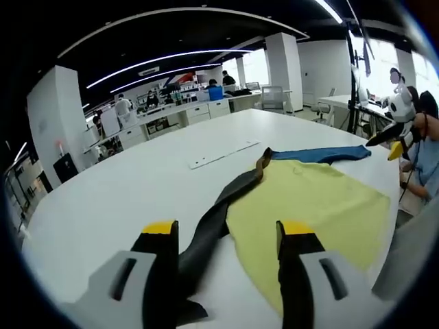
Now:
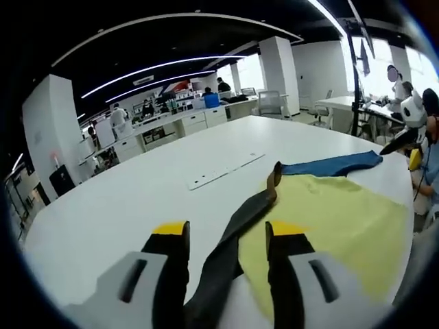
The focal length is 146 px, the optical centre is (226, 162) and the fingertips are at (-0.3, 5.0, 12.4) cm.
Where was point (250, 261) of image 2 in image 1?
[237, 224]
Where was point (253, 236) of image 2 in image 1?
[241, 204]
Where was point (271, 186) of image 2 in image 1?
[259, 166]
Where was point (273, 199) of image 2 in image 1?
[260, 176]
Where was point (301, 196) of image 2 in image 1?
[286, 177]
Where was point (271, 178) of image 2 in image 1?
[260, 160]
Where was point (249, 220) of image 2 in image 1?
[238, 190]
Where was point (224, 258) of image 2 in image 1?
[214, 219]
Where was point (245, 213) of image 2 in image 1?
[235, 185]
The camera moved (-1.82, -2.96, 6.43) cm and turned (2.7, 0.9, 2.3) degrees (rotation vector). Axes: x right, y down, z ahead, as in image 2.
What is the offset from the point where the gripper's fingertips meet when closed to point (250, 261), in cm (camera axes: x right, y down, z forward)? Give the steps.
Same point in image 1: (237, 224)
Lens distortion: too large to triangulate
Depth ≈ 18.9 cm
Right of the camera ≈ 3.9 cm
Down from the camera ≈ 15.7 cm
From the fingertips = (right, down, depth) − fingertips = (3.9, 15.7, 18.9) − (-0.3, 5.0, 12.4) = (4.2, 10.7, 6.5) cm
Is that point where the fingertips would close? no
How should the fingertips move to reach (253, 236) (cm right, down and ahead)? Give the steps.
Same point in image 1: (241, 204)
Lens distortion: too large to triangulate
Depth ≈ 23.4 cm
Right of the camera ≈ 4.9 cm
Down from the camera ≈ 13.3 cm
From the fingertips = (right, down, depth) − fingertips = (4.9, 13.3, 23.4) − (-0.3, 5.0, 12.4) = (5.2, 8.3, 11.0) cm
Is that point where the fingertips would close? no
